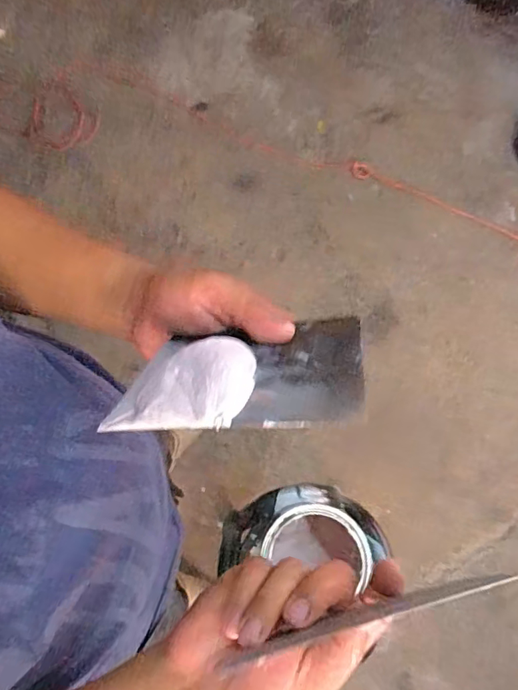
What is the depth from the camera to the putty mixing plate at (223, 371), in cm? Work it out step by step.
Opposite edges: (100, 423), (364, 390)
Physical span across the line of sight ≈ 14.7 cm
Span in pixels = √((364 − 100)² + (423 − 390)²) = 266 px
Focal length ≈ 510 px
Depth = focal length × physical span / span in pixels = 510 × 14.7 / 266 = 28.2 cm
